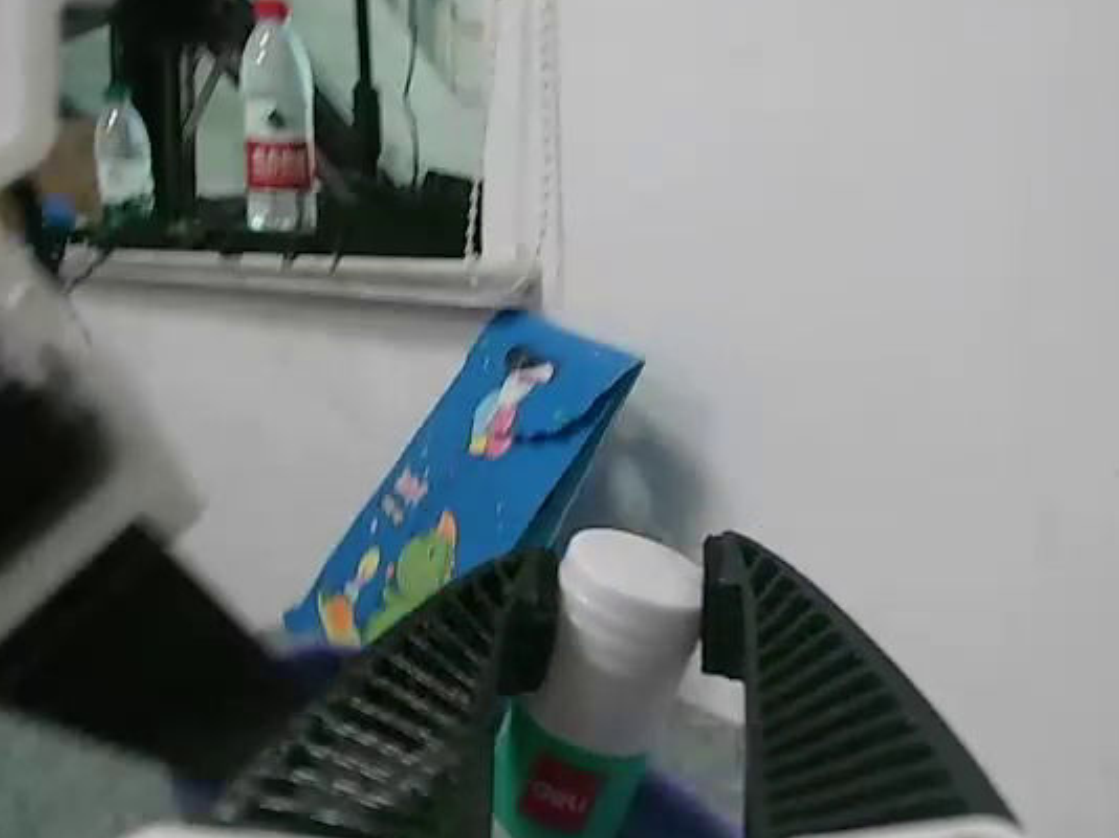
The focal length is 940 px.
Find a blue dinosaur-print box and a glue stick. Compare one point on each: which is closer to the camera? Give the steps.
Blue dinosaur-print box: pixel (483, 482), depth ≈ 57.4 cm
Glue stick: pixel (571, 748), depth ≈ 12.0 cm
Compare the depths: 12.0 < 57.4
Closer to the camera: glue stick
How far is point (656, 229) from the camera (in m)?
0.60
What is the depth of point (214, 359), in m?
1.01
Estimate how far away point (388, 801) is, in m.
0.08
